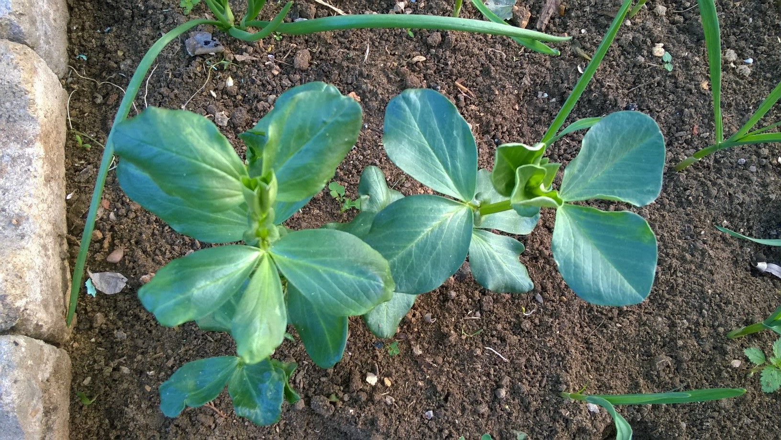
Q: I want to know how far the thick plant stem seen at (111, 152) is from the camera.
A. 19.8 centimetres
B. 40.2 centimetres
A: B. 40.2 centimetres
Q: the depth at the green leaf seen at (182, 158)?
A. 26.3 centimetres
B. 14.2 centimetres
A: A. 26.3 centimetres
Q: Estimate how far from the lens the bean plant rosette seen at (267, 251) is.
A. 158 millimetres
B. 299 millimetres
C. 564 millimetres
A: B. 299 millimetres
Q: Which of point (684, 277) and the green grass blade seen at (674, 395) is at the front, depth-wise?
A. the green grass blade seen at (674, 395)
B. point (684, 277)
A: A. the green grass blade seen at (674, 395)
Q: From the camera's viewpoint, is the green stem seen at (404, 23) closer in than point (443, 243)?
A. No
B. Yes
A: A. No
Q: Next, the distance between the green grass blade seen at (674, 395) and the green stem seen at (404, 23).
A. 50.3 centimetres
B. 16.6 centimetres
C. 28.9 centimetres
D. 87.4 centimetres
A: C. 28.9 centimetres
